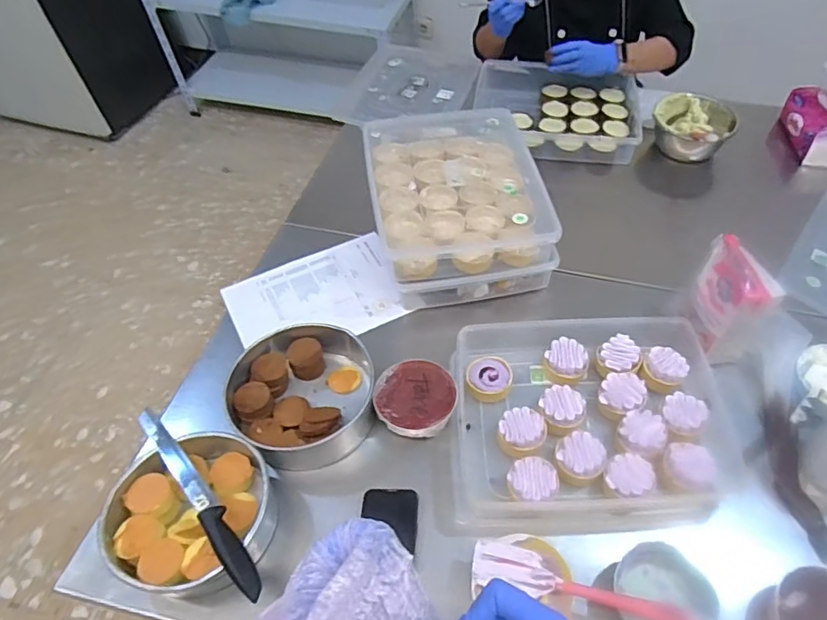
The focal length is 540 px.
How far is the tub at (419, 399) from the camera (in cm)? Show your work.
Edges: (372, 399), (456, 399)
True size ≈ 12.3 cm
Size in the image = 456 - 372 = 84 px
Distance from the camera = focal length · true size / size in the image = 540 · 12.3 / 84 = 79.1 cm
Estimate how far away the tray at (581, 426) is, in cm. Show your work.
Edges: (455, 447), (742, 447)
True size ≈ 41.2 cm
Size in the image = 742 - 455 = 287 px
Distance from the camera = focal length · true size / size in the image = 540 · 41.2 / 287 = 77.5 cm
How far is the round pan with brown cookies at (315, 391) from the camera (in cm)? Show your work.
Edges: (224, 398), (371, 398)
True size ≈ 21.5 cm
Size in the image = 371 - 224 = 147 px
Distance from the camera = focal length · true size / size in the image = 540 · 21.5 / 147 = 79.0 cm
